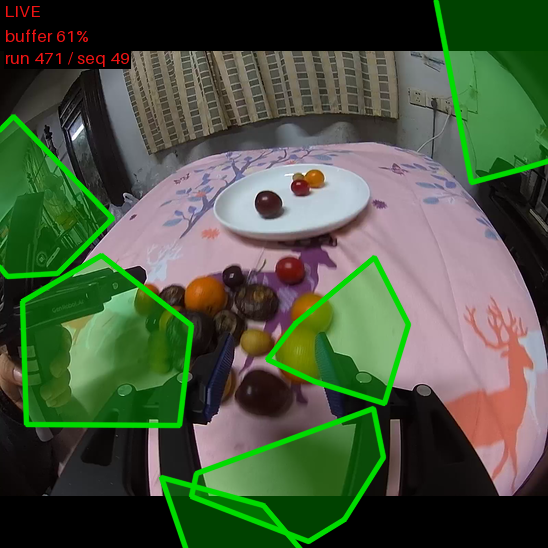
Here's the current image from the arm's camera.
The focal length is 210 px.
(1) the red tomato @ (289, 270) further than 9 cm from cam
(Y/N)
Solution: Y
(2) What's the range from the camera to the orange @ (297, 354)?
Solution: 14.2 cm
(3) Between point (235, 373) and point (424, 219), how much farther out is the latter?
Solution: 8.1 cm
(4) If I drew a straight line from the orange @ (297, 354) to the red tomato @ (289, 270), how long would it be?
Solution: 10.2 cm
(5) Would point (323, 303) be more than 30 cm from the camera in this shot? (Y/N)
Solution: N
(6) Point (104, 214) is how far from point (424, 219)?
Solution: 207.8 cm
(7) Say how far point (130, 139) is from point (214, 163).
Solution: 115.7 cm
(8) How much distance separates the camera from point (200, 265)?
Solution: 28.0 cm
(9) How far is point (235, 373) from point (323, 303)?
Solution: 9.9 cm
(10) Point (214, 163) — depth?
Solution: 59.6 cm
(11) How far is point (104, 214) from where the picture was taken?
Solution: 131.4 cm
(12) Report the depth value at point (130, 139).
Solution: 99.3 cm
